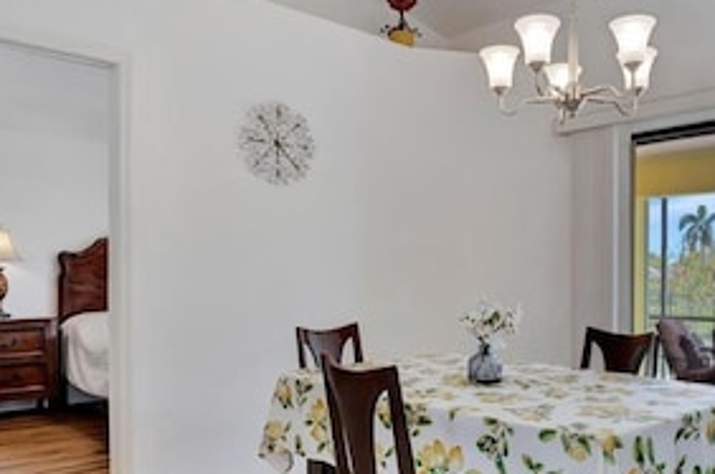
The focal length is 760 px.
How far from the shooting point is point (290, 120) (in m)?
4.02

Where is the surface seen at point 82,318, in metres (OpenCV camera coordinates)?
(-2.18, 0.67, 6.44)

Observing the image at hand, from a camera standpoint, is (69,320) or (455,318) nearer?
(455,318)

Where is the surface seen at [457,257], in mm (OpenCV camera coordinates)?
(623, 128, 4544)

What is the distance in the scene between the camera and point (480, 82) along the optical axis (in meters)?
4.67

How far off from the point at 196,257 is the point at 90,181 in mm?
3745

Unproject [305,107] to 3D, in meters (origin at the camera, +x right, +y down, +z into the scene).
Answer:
(-0.25, -0.67, 4.08)

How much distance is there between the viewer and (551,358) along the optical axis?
183 inches

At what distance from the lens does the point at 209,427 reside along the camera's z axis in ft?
12.2

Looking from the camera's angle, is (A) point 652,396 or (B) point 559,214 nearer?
(A) point 652,396

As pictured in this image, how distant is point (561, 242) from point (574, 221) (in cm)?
15

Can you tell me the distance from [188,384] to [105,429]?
248cm

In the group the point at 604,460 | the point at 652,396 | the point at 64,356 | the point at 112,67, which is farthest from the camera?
the point at 64,356

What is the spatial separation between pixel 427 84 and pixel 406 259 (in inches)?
41.4

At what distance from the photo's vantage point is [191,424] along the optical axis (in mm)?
3651

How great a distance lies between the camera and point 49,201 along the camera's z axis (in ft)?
22.5

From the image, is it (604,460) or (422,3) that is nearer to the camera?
(604,460)

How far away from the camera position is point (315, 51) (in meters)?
4.13

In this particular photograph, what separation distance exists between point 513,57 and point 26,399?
204 inches

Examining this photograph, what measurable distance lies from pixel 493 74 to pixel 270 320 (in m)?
1.86

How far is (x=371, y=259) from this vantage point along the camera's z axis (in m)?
4.29

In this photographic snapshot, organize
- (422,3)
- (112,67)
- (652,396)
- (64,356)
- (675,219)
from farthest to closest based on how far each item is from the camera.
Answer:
(64,356) → (422,3) → (675,219) → (112,67) → (652,396)

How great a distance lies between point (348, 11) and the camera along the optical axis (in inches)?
193
